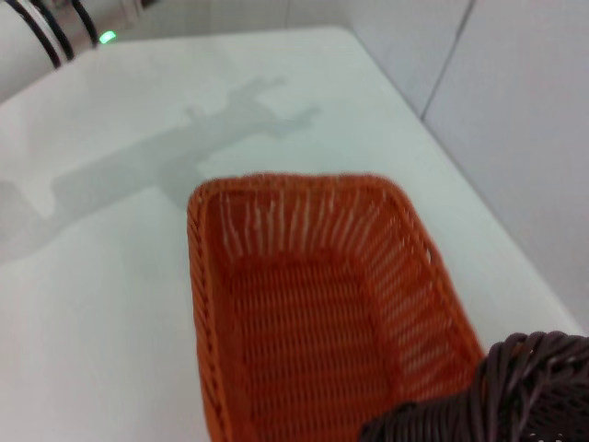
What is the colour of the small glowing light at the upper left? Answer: Green.
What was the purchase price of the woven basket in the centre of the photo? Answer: The photo cannot show that.
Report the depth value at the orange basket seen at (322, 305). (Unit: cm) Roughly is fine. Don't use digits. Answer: Fifty-two centimetres.
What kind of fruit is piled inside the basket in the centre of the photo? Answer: There is no fruit in that basket, as it appears to be empty.
